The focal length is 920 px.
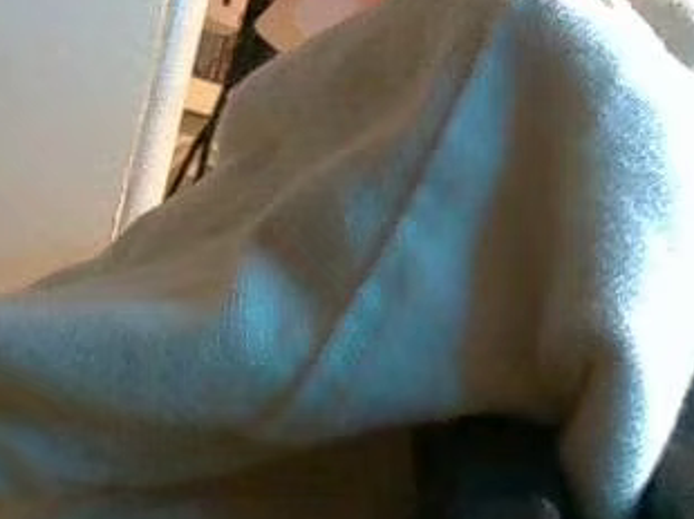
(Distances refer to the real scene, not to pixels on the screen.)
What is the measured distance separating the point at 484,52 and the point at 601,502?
3.9 cm

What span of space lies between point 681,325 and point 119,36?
0.718ft

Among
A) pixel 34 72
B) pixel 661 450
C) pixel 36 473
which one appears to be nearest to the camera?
pixel 661 450

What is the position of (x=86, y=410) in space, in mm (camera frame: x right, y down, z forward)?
(-23, 14, 84)

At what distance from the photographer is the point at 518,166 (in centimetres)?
7.7

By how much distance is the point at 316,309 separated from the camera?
7.8cm

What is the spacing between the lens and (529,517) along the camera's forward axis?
2.54 inches

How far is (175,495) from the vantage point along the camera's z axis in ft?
0.299

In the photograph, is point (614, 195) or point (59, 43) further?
point (59, 43)

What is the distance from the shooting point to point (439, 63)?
82mm

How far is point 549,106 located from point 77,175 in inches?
8.34

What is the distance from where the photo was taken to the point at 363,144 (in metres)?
0.084

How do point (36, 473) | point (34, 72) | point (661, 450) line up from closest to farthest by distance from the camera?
1. point (661, 450)
2. point (36, 473)
3. point (34, 72)

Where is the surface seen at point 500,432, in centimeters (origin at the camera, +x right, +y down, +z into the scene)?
(1.3, 1.5, 7.5)

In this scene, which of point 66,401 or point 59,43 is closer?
point 66,401

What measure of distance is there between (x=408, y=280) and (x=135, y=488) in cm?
3.6

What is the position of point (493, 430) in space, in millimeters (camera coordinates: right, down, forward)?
(13, 15, 76)

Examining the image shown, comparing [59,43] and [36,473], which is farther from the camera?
[59,43]

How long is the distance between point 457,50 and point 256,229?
0.024m

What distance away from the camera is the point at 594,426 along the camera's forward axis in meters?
0.070

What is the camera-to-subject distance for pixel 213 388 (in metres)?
0.079

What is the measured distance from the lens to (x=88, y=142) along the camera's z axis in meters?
0.266
